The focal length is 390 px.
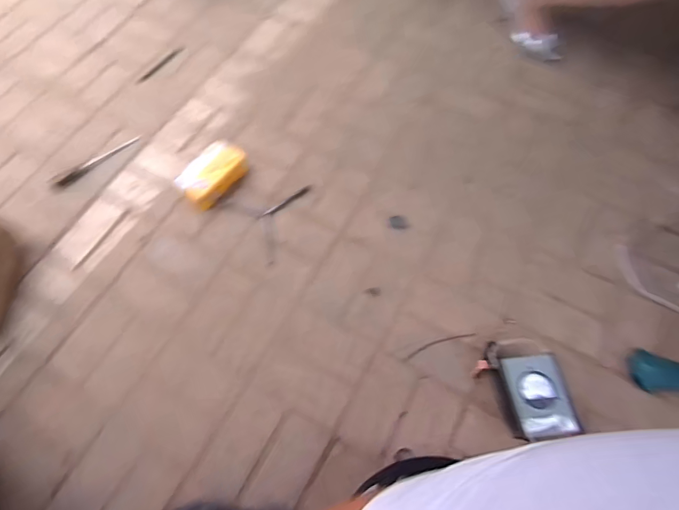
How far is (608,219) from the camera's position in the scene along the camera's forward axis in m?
1.03

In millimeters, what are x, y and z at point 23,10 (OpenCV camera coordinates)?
(-1036, -800, 1191)

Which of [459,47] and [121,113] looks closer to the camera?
[121,113]

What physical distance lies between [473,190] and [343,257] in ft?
1.16

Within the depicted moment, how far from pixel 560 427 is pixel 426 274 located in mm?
370

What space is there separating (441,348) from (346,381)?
0.21 meters

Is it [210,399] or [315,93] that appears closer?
[210,399]

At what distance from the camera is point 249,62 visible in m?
1.14

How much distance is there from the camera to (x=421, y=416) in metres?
0.78

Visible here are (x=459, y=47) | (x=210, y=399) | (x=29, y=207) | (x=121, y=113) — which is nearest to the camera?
(x=210, y=399)

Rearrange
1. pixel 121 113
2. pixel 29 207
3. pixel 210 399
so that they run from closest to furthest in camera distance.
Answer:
pixel 210 399 < pixel 29 207 < pixel 121 113

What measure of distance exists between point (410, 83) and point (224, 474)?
1.06 meters

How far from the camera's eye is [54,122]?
1.04 metres

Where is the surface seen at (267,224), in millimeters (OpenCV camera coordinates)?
(-177, -74, 930)

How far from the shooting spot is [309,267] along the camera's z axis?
0.88 m

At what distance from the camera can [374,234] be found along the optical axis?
3.018 ft

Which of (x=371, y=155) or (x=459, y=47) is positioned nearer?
(x=371, y=155)

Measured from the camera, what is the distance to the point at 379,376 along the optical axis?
810 mm

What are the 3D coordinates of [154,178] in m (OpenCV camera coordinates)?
(-0.486, -0.199, 0.984)

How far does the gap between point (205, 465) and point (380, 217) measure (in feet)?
2.08

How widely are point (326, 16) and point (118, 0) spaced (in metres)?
0.68

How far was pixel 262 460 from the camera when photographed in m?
0.73

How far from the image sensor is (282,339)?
32.47 inches
